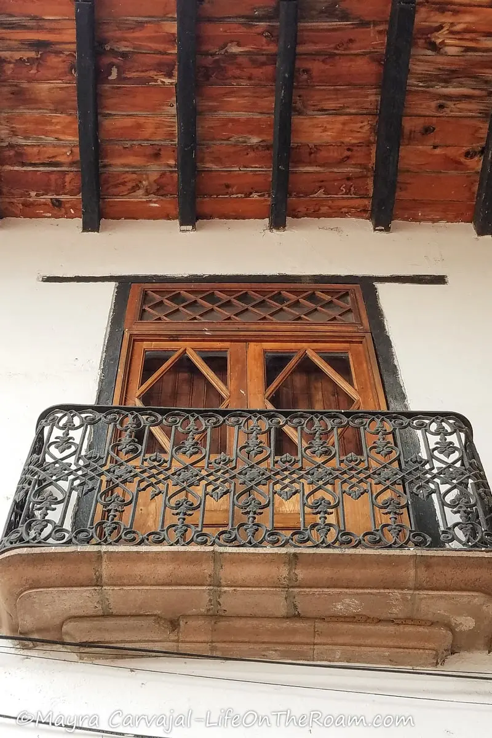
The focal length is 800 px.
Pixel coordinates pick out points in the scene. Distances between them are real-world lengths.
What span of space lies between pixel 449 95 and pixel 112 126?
7.41 ft

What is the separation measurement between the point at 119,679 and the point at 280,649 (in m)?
0.64

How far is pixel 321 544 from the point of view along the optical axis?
10.1 feet

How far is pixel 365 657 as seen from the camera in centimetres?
316

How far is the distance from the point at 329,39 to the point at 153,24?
114cm

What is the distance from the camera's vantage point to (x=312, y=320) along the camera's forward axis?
15.9ft

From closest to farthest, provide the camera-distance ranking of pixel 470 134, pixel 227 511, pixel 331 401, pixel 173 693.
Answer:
1. pixel 173 693
2. pixel 227 511
3. pixel 331 401
4. pixel 470 134

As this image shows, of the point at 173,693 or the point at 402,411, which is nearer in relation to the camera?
the point at 173,693

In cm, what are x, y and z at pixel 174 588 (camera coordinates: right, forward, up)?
(-28, 310, -86)

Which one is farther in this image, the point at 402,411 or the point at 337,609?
the point at 402,411

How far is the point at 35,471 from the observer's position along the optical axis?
342 centimetres

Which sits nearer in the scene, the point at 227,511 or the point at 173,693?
the point at 173,693

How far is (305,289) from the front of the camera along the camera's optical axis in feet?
16.7

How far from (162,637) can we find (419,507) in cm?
128

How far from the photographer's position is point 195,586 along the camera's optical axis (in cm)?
311

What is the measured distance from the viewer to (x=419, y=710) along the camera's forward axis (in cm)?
299

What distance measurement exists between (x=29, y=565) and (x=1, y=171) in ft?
11.0

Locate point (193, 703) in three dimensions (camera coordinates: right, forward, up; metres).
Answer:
(-0.20, 3.00, -1.26)

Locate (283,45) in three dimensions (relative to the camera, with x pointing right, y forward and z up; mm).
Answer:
(232, 4957, 2012)

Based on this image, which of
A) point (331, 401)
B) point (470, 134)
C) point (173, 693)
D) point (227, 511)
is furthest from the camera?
point (470, 134)

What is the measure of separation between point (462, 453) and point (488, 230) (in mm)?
2515

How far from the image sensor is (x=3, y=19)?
5059 millimetres

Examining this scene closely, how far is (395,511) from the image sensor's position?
3211 mm
